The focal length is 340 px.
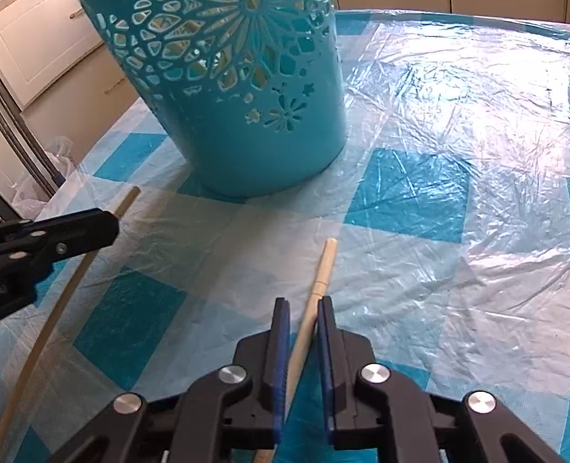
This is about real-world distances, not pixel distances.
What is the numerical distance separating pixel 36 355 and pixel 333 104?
0.223m

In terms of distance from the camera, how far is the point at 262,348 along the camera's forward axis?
0.095 metres

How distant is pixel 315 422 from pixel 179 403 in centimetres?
5.5

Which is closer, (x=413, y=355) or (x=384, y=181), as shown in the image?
(x=413, y=355)

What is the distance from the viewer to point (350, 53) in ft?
0.859

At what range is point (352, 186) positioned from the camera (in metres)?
0.168

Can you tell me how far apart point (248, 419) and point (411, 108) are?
0.642 ft

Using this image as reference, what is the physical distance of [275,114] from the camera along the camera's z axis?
0.471 ft

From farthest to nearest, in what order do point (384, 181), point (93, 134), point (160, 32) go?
point (93, 134) → point (384, 181) → point (160, 32)

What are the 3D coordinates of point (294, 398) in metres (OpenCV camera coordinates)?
(0.003, 0.060, 0.111)

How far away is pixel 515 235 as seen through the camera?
0.123 meters

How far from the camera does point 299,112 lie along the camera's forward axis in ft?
0.486

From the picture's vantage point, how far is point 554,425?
0.237ft

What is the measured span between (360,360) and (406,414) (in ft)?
0.084

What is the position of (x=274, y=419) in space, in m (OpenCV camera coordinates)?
(-0.003, 0.043, 0.069)

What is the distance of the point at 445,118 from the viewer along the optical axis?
7.15 inches

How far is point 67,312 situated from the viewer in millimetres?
168

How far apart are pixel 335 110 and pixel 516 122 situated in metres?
0.114

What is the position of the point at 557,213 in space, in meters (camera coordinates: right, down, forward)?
(0.127, -0.008, 0.121)

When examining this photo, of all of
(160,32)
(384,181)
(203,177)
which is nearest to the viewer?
(160,32)

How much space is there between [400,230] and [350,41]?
22.1 centimetres

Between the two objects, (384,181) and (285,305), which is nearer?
(285,305)

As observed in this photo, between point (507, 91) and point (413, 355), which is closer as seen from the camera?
point (413, 355)
